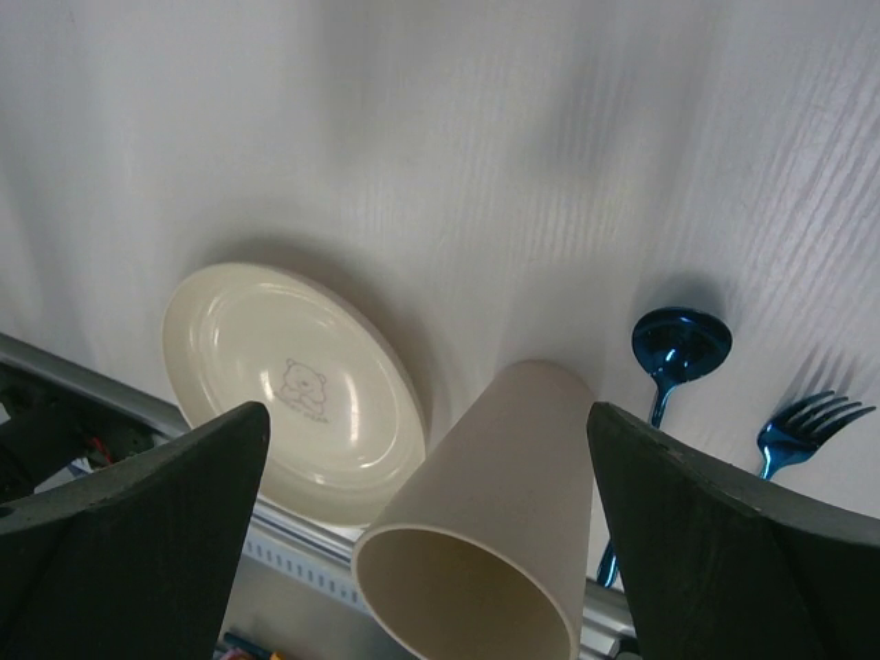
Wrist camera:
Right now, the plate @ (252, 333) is 238 millimeters from the gripper tips.
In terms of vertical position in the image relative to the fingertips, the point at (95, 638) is further down.
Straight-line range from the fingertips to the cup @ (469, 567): 120 millimeters.
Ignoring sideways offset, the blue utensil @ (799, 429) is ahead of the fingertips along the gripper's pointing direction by 39 millimeters.
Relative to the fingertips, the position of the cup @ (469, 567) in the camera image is lower.
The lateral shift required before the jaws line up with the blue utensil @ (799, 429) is 164 millimeters to the right.
